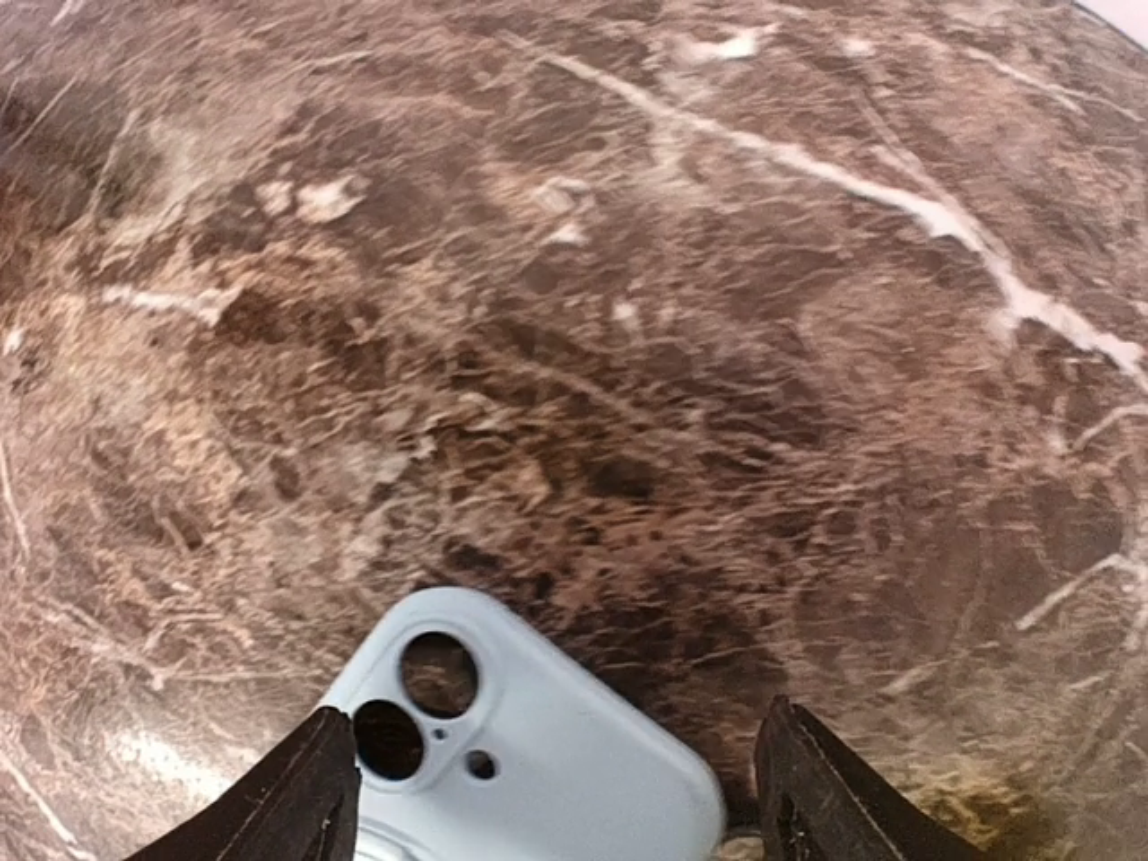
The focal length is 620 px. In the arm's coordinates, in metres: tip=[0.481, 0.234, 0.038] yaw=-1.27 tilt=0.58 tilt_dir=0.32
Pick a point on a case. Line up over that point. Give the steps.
Case: at (539, 772)
Spot straight below the gripper: (560, 734)
Error right in the image ≈ -0.003 m
Error up in the image ≈ -0.007 m
Image right, in the arm's axes = (cos(yaw), sin(yaw)) = (cos(-1.27), sin(-1.27)) = (0.296, -0.955)
Image up, in the arm's axes = (-sin(yaw), cos(yaw)) = (0.955, 0.296)
Move = error right × image right + error up × image up = -0.003 × (0.296, -0.955) + (-0.007) × (0.955, 0.296) = (-0.008, 0.001) m
Goal = tip + move = (0.481, 0.234) + (-0.008, 0.001) = (0.473, 0.235) m
Distance to move = √((-0.008)² + 0.001²) = 0.008 m
Already lined up (within 0.02 m)? 0.008 < 0.02, so yes
